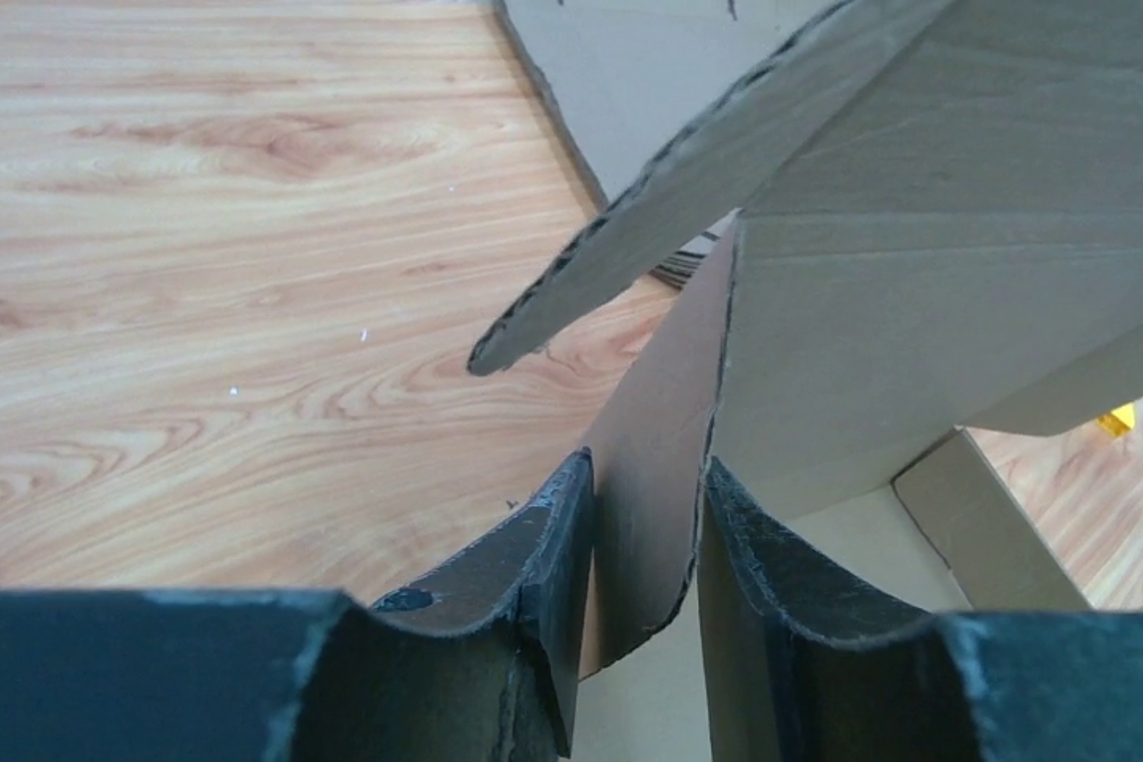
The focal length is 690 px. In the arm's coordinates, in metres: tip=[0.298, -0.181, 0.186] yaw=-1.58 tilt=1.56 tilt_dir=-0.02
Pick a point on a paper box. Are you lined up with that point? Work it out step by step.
Paper box: at (1012, 170)
Spot straight below the gripper: (645, 467)
Gap right in the picture ≈ 0.050 m
Gap up in the picture ≈ 0.034 m
Picture right, in the arm's axes = (cos(yaw), sin(yaw)) = (cos(-1.58), sin(-1.58)) = (-0.009, -1.000)
Picture up, in the arm's axes = (-sin(yaw), cos(yaw)) = (1.000, -0.009)
Move = gap right · picture right + gap up · picture up = 0.050 · (-0.009, -1.000) + 0.034 · (1.000, -0.009) = (0.034, -0.050) m
New position = tip + move = (0.298, -0.181) + (0.034, -0.050) = (0.332, -0.231) m
Length of the move = √(0.034² + (-0.050)²) = 0.060 m
Lined up (within 0.02 m)? 0.060 ≥ 0.02, so no
